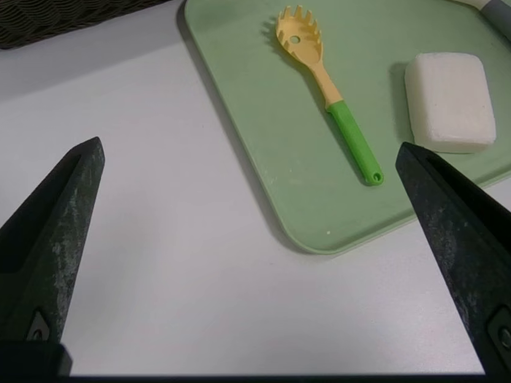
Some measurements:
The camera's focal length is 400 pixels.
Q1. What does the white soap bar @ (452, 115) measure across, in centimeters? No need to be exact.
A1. roughly 6 centimeters

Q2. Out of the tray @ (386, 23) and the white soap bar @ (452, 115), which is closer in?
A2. the white soap bar

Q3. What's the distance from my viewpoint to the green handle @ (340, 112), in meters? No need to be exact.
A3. roughly 0.33 meters

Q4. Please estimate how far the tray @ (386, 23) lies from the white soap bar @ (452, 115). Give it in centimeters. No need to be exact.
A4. roughly 12 centimeters

